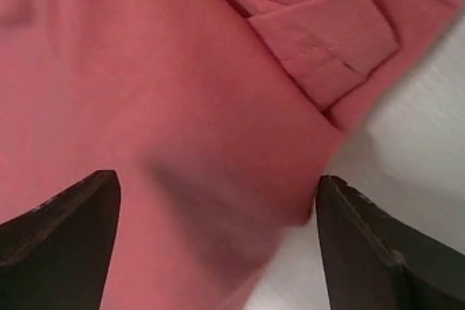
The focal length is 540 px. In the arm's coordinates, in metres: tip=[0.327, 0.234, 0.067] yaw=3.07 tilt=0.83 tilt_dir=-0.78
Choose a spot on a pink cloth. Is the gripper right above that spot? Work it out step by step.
Pink cloth: pixel (89, 17)
Spot straight below the gripper: (277, 156)
Error right in the picture ≈ -0.068 m
Error up in the picture ≈ 0.037 m
Picture right, in the arm's axes = (cos(yaw), sin(yaw)) = (cos(3.07), sin(3.07)) = (-0.997, 0.072)
Picture up, in the arm's axes = (-sin(yaw), cos(yaw)) = (-0.072, -0.997)
Move = error right × picture right + error up × picture up = -0.068 × (-0.997, 0.072) + 0.037 × (-0.072, -0.997) = (0.065, -0.042) m
Goal = tip + move = (0.327, 0.234) + (0.065, -0.042) = (0.392, 0.192) m
Length of the move = √(0.065² + (-0.042)²) = 0.077 m
Lined up (within 0.02 m)? 0.077 ≥ 0.02, so no
